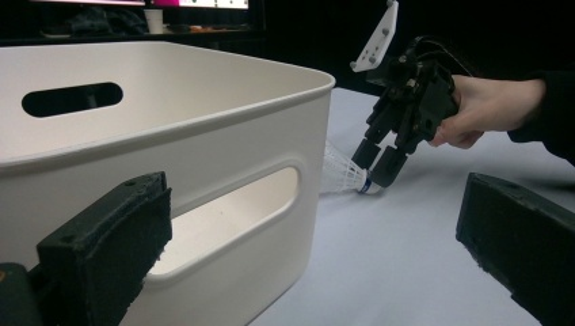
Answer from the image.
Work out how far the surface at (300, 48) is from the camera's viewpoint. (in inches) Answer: 40.1
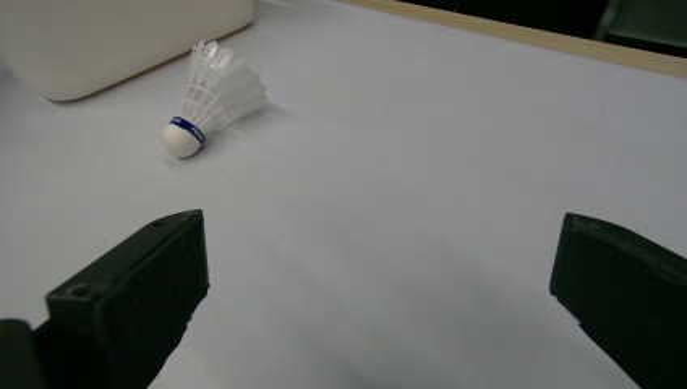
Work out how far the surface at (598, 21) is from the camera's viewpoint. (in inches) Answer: 47.3
